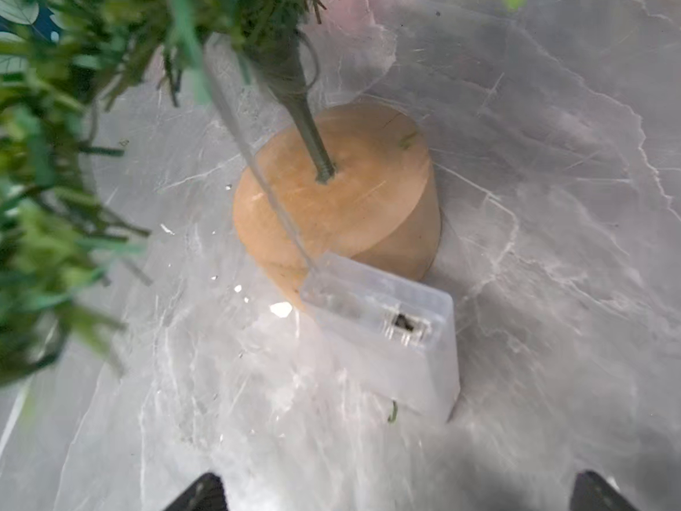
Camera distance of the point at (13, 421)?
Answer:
That's 249 millimetres.
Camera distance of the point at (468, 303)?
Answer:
That's 194 millimetres.
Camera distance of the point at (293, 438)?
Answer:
That's 187 millimetres.
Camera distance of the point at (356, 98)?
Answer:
That's 324 millimetres.
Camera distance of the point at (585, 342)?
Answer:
That's 165 millimetres.
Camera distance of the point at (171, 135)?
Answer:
That's 379 millimetres.
